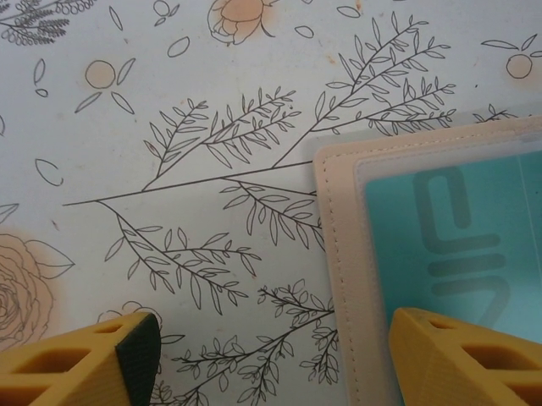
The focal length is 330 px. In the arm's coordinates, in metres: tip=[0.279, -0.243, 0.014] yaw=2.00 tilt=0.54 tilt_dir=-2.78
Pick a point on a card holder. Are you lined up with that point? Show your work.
Card holder: pixel (347, 167)
Where the gripper would land: (273, 321)
Gap right in the picture: about 0.023 m
Gap up in the picture: about 0.046 m
Picture right, in the arm's axes = (cos(yaw), sin(yaw)) = (cos(2.00), sin(2.00)) = (-0.416, 0.909)
Picture up, in the arm's axes = (-sin(yaw), cos(yaw)) = (-0.909, -0.416)
Move = gap right * picture right + gap up * picture up = 0.023 * (-0.416, 0.909) + 0.046 * (-0.909, -0.416) = (-0.051, 0.002) m
Target = tip + move = (0.279, -0.243) + (-0.051, 0.002) = (0.228, -0.241) m
Distance to move = sqrt((-0.051)^2 + 0.002^2) = 0.051 m
Lined up (within 0.02 m)? 0.051 >= 0.02, so no
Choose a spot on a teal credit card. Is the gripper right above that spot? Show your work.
Teal credit card: pixel (456, 230)
Where the gripper would land: (273, 321)
Gap right in the picture: about 0.053 m
Gap up in the picture: about 0.026 m
Picture right, in the arm's axes = (cos(yaw), sin(yaw)) = (cos(2.00), sin(2.00)) = (-0.416, 0.909)
Picture up, in the arm's axes = (-sin(yaw), cos(yaw)) = (-0.909, -0.416)
Move = gap right * picture right + gap up * picture up = 0.053 * (-0.416, 0.909) + 0.026 * (-0.909, -0.416) = (-0.046, 0.037) m
Target = tip + move = (0.279, -0.243) + (-0.046, 0.037) = (0.233, -0.206) m
Distance to move = sqrt((-0.046)^2 + 0.037^2) = 0.059 m
Lined up (within 0.02 m)? 0.059 >= 0.02, so no
